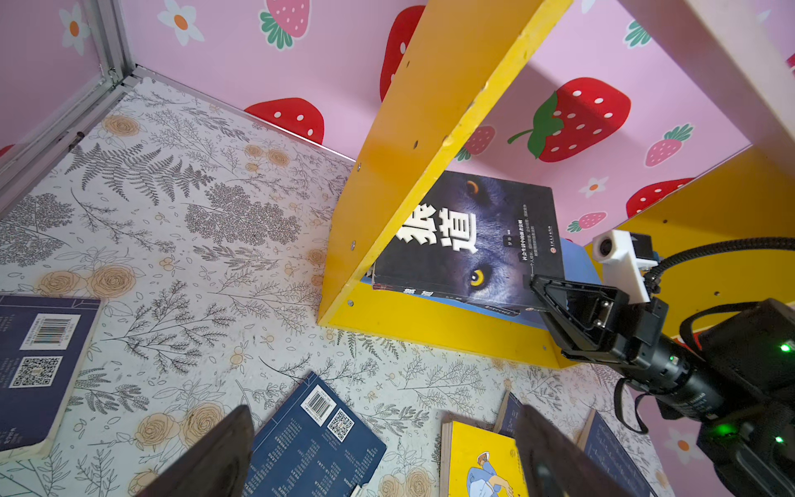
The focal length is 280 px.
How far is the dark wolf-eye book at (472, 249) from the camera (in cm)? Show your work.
True size: about 15.2 cm
Edges: (462, 302), (487, 177)
Size in the image = sqrt((487 - 462)^2 + (302 - 177)^2) = 127 px
Depth = focal length * true size / size in the image = 280 * 15.2 / 127 = 33.5 cm
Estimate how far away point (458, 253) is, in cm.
30.1
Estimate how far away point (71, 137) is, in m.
0.376
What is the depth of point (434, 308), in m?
0.487
